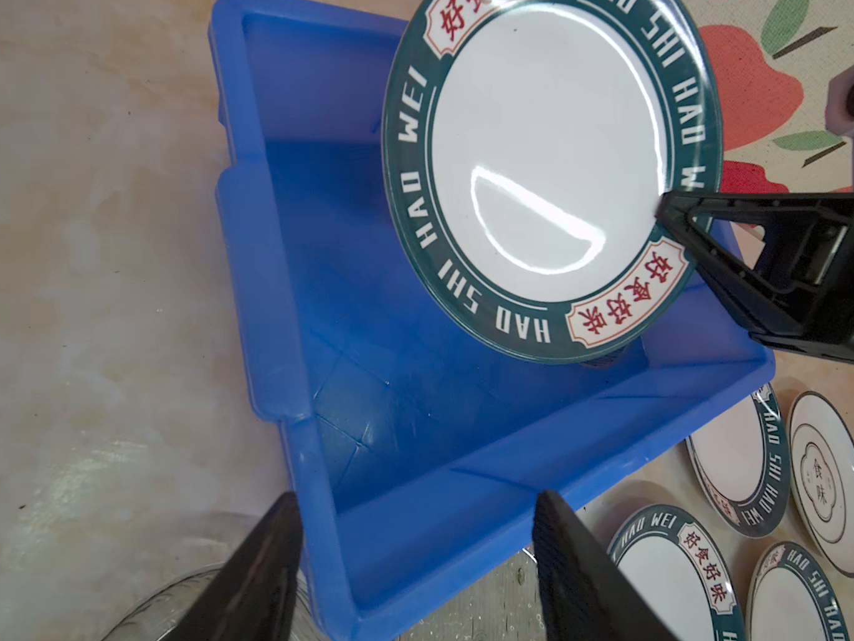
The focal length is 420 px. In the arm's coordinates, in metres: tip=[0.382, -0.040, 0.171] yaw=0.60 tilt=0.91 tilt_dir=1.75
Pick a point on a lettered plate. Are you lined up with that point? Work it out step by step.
Lettered plate: pixel (551, 103)
Going straight down, the gripper lands at: (329, 482)
Error right in the image: about 0.084 m
Error up in the image: about 0.155 m
Image right, in the arm's axes = (cos(yaw), sin(yaw)) = (cos(0.60), sin(0.60)) = (0.825, 0.565)
Image up, in the arm's axes = (-sin(yaw), cos(yaw)) = (-0.565, 0.825)
Move = error right * image right + error up * image up = 0.084 * (0.825, 0.565) + 0.155 * (-0.565, 0.825) = (-0.018, 0.175) m
Target = tip + move = (0.382, -0.040) + (-0.018, 0.175) = (0.364, 0.135) m
Distance to move = sqrt((-0.018)^2 + 0.175^2) = 0.176 m
Lined up (within 0.02 m)? 0.176 >= 0.02, so no
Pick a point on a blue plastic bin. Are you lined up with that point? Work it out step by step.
Blue plastic bin: pixel (431, 430)
Going straight down, the gripper lands at: (329, 482)
Error right in the image: about 0.091 m
Error up in the image: about 0.016 m
Image right, in the arm's axes = (cos(yaw), sin(yaw)) = (cos(0.60), sin(0.60)) = (0.825, 0.565)
Image up, in the arm's axes = (-sin(yaw), cos(yaw)) = (-0.565, 0.825)
Move = error right * image right + error up * image up = 0.091 * (0.825, 0.565) + 0.016 * (-0.565, 0.825) = (0.066, 0.065) m
Target = tip + move = (0.382, -0.040) + (0.066, 0.065) = (0.448, 0.025) m
Distance to move = sqrt(0.066^2 + 0.065^2) = 0.093 m
Lined up (within 0.02 m)? 0.093 >= 0.02, so no
